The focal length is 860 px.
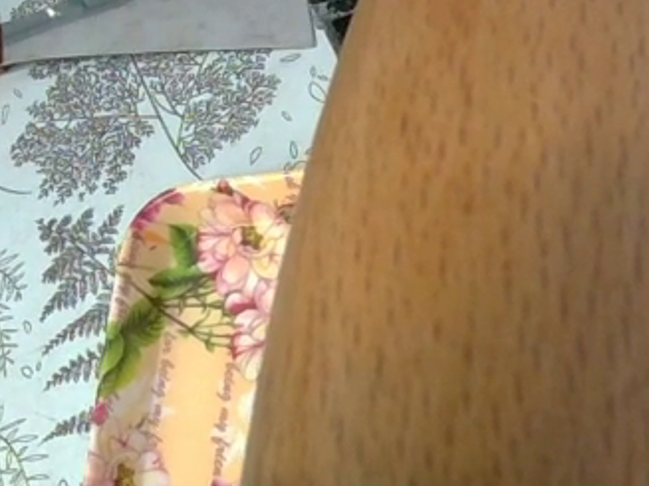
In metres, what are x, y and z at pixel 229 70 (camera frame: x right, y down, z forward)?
(-0.034, -0.064, 0.336)

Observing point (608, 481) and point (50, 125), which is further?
point (50, 125)

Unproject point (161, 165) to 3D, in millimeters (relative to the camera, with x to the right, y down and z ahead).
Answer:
(-57, -27, 326)

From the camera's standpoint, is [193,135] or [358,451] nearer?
[358,451]

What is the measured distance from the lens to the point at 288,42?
1.090ft

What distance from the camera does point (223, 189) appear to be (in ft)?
0.994

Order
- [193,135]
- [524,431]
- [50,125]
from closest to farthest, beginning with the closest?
[524,431]
[193,135]
[50,125]

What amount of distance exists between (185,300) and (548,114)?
0.241m

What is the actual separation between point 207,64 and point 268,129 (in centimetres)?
4.3

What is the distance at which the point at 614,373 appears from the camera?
0.056 meters

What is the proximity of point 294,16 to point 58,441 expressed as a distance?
17.3 centimetres

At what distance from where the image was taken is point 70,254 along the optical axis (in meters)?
0.322

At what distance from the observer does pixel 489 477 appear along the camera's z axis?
54mm

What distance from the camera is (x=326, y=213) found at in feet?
0.216

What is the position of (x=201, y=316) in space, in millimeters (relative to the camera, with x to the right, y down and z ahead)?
(-38, 24, 289)

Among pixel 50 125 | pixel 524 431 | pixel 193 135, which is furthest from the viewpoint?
pixel 50 125

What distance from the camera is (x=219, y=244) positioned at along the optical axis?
300mm

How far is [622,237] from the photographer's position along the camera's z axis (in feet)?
0.194

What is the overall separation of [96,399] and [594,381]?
23.8cm

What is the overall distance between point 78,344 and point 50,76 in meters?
0.119

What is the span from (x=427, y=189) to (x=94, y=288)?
0.266 meters

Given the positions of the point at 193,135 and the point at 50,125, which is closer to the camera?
the point at 193,135

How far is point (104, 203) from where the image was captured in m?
0.327
